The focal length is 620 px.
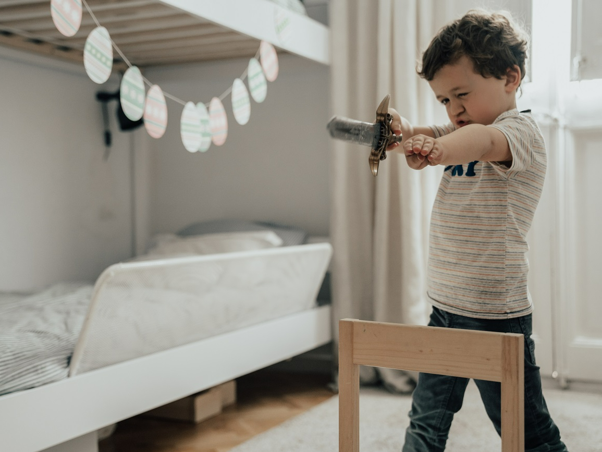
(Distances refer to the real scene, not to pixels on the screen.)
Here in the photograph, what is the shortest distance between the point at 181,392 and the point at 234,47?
1.31 metres

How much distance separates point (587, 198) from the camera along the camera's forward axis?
7.19ft

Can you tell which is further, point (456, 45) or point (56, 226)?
point (56, 226)

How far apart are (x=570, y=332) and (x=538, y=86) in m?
0.88

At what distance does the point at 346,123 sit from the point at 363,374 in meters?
1.58

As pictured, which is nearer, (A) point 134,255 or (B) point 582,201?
(B) point 582,201

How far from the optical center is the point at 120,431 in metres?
1.83

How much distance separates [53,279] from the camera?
93.9 inches

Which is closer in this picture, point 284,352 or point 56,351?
point 56,351

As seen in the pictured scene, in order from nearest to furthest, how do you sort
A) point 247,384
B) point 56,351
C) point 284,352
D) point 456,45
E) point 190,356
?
1. point 456,45
2. point 56,351
3. point 190,356
4. point 284,352
5. point 247,384

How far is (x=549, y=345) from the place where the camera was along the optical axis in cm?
221

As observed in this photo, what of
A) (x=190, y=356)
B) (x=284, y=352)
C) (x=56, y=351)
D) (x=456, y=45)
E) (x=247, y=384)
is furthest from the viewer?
(x=247, y=384)

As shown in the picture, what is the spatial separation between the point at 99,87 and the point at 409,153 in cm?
211

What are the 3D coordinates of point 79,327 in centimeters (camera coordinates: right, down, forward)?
(-54, 25, 151)

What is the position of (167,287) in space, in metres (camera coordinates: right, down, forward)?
(-0.32, 0.15, 1.47)

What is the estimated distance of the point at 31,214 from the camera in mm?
2252

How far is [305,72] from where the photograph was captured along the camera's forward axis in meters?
2.61

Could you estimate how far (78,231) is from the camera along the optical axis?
2.49 metres

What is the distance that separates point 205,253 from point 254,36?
0.74m

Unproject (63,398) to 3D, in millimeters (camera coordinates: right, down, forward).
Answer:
(-494, 357, 1289)

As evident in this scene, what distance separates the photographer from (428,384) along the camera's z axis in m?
1.06

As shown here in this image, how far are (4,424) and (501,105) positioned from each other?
107 centimetres

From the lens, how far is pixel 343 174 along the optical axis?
2.33 meters
